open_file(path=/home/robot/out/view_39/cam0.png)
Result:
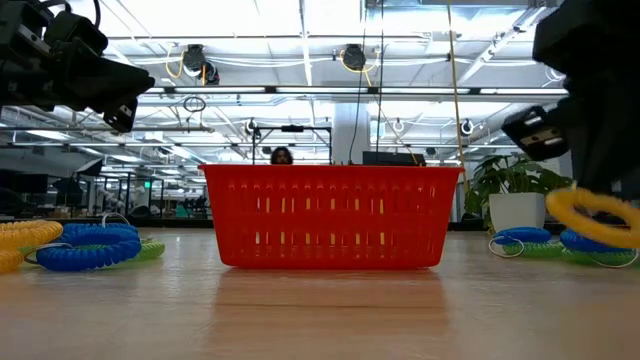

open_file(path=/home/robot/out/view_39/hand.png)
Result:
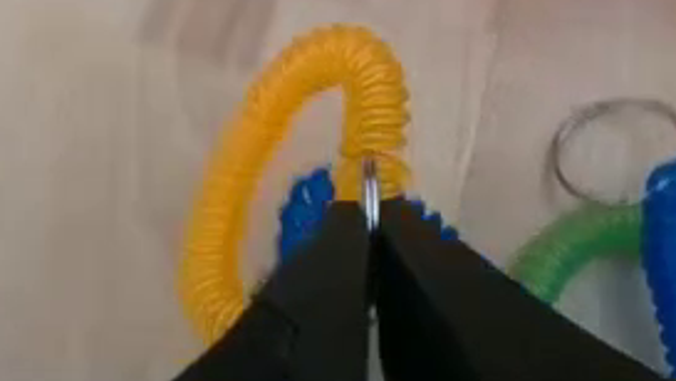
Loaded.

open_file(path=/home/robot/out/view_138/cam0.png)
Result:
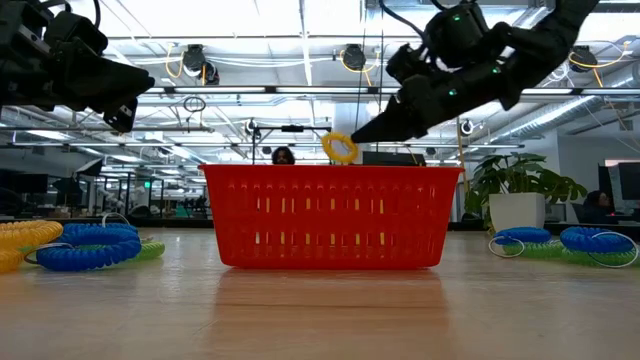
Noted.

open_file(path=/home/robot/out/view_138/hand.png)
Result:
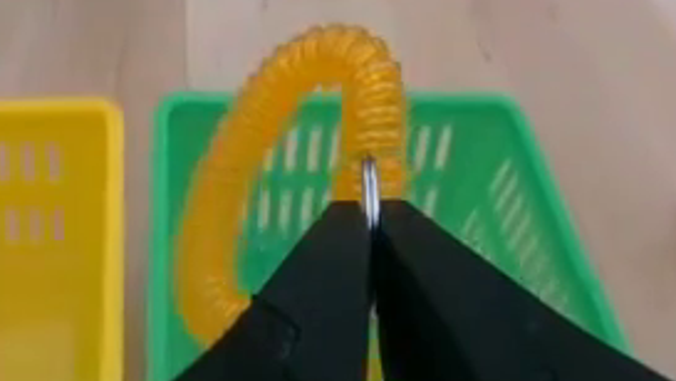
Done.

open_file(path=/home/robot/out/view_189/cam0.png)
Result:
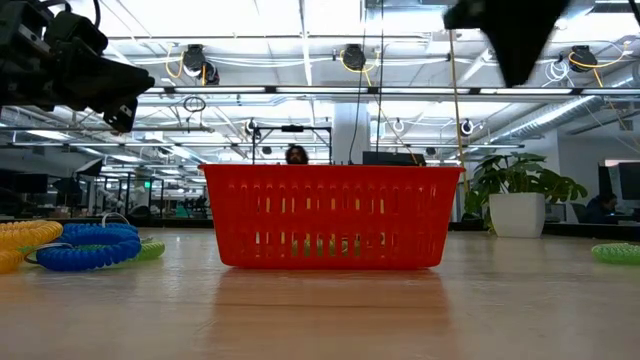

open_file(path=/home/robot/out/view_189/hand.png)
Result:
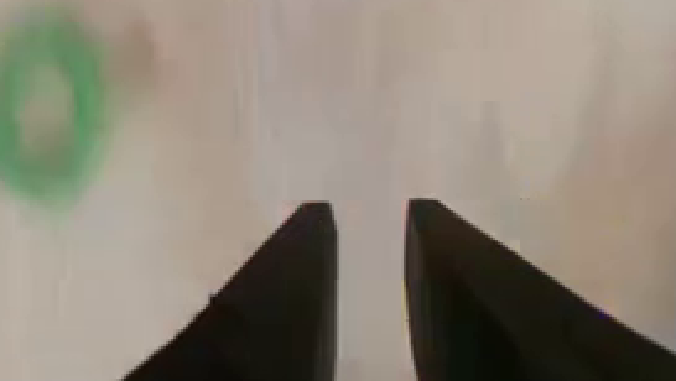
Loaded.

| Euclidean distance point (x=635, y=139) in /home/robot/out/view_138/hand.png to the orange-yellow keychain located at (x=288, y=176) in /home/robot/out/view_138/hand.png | 157 mm. |
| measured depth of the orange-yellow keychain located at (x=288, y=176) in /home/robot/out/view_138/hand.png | 251 mm. |
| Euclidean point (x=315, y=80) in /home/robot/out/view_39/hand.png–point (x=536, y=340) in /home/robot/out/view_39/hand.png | 64 mm. |
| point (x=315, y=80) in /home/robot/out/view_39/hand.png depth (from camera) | 123 mm. |
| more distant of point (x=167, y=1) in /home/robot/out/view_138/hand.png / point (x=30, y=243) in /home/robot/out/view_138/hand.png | Point (x=167, y=1) in /home/robot/out/view_138/hand.png. |
